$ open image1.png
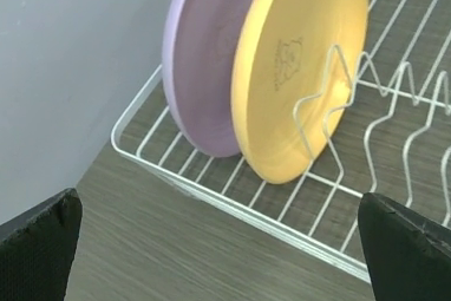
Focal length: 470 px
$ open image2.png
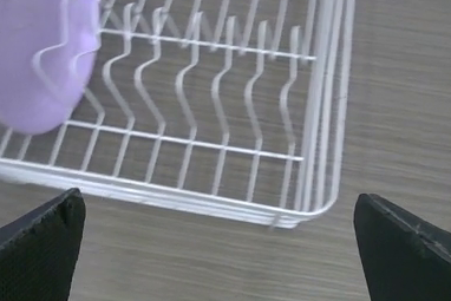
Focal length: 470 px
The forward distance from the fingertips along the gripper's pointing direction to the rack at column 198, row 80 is 0.271 meters.
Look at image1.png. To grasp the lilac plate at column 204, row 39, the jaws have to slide left.
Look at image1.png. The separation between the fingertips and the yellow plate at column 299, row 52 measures 0.253 meters.
